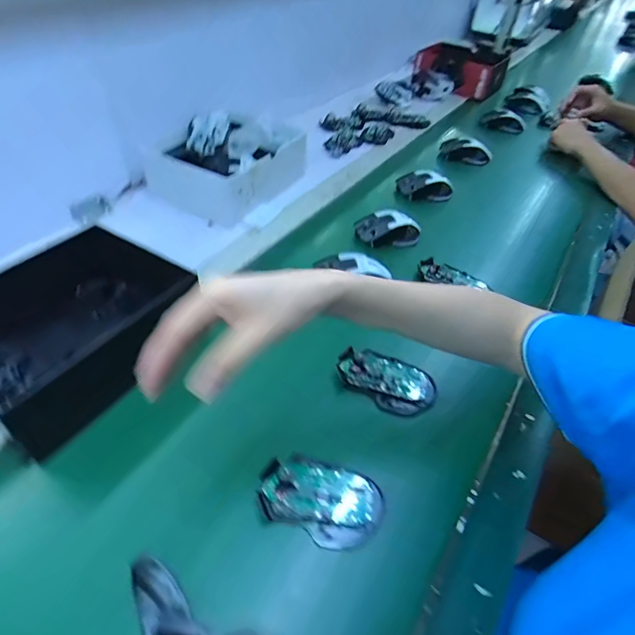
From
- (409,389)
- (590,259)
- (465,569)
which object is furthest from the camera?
(590,259)

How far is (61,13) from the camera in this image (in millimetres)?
611

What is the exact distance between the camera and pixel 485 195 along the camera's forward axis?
32.61 inches

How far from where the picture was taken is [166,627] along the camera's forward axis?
30.3 centimetres

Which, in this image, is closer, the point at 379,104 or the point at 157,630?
the point at 157,630

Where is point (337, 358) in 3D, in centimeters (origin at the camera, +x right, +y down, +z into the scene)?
(2.3, 4.8, 49.7)

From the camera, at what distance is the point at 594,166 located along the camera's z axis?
34.02 inches

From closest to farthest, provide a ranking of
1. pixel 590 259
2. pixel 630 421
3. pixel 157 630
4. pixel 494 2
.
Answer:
pixel 630 421 < pixel 157 630 < pixel 590 259 < pixel 494 2

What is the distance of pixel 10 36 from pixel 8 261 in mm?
365

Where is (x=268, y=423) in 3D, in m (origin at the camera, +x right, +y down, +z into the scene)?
(-0.056, 0.122, 0.484)

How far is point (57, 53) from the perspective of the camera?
2.103 ft

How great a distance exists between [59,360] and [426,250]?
2.251 ft

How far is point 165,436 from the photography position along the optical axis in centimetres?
47.2

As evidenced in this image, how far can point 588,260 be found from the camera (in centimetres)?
69.4

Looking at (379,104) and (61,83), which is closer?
(61,83)

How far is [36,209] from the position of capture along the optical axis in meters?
0.76

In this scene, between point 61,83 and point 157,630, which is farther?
point 61,83

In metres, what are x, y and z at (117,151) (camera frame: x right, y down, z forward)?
(-0.348, -0.288, 0.727)

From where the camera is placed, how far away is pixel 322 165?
885 millimetres

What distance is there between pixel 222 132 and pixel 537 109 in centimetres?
88.6

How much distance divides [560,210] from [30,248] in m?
1.00

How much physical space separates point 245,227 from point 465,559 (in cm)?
55.2

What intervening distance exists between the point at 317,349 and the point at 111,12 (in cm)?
59.5
